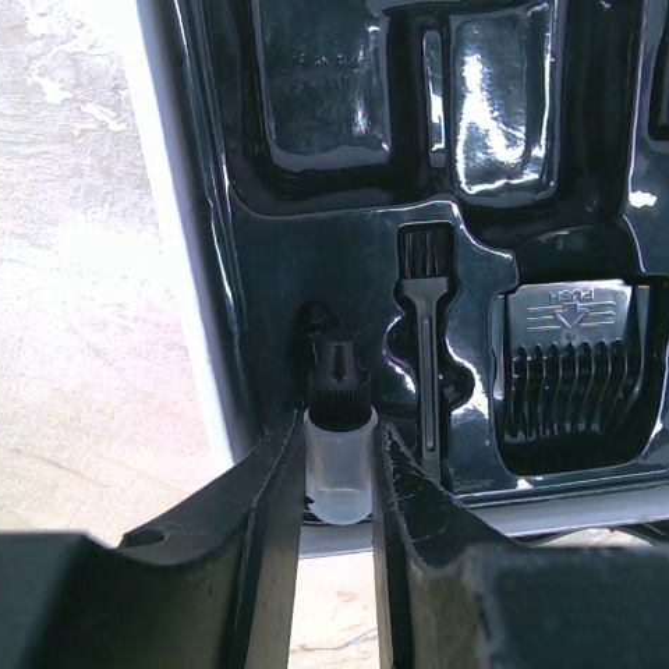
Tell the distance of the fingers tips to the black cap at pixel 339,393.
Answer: 16 millimeters.
